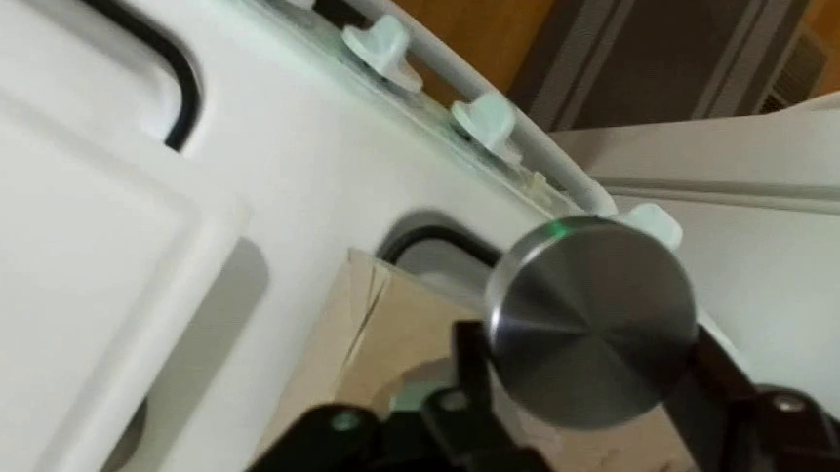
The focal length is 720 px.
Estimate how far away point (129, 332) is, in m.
0.276
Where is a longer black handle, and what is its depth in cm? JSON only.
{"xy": [132, 25], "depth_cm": 29.2}
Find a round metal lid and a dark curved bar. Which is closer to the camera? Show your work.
Round metal lid: pixel (586, 325), depth ≈ 15.0 cm
Dark curved bar: pixel (430, 238), depth ≈ 34.7 cm
Depths: 15.0 < 34.7
Answer: round metal lid
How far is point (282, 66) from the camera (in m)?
0.312
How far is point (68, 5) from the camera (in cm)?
29.3
